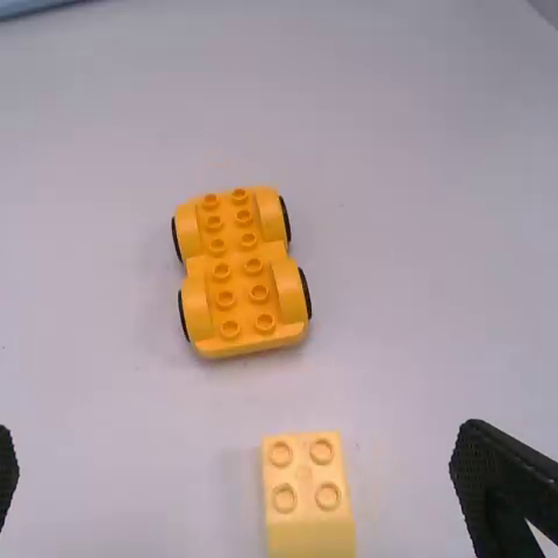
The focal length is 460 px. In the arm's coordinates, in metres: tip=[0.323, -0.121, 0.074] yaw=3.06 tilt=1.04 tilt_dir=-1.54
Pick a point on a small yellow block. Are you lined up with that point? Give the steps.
Small yellow block: pixel (309, 499)
Going straight down, the gripper lands at: (282, 504)
Error right in the picture ≈ 0.010 m
Error up in the picture ≈ 0.002 m
Picture right, in the arm's axes = (cos(yaw), sin(yaw)) = (cos(3.06), sin(3.06)) = (-0.997, 0.082)
Picture up, in the arm's axes = (-sin(yaw), cos(yaw)) = (-0.082, -0.997)
Move = error right * picture right + error up * picture up = 0.010 * (-0.997, 0.082) + 0.002 * (-0.082, -0.997) = (-0.010, -0.001) m
Target = tip + move = (0.323, -0.121) + (-0.010, -0.001) = (0.313, -0.122) m
Length of the move = sqrt((-0.010)^2 + (-0.001)^2) = 0.010 m
Lined up (within 0.02 m)? 0.010 < 0.02, so yes
